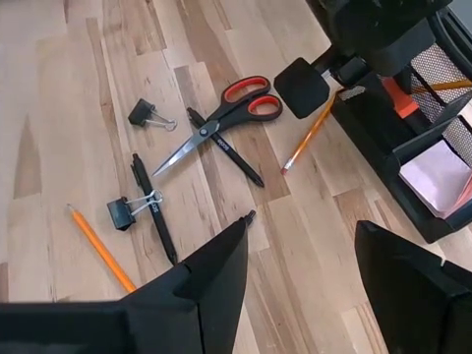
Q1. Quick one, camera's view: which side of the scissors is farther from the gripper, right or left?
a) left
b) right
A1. a)

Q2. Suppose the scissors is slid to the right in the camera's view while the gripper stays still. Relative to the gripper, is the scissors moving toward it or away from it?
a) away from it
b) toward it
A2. b)

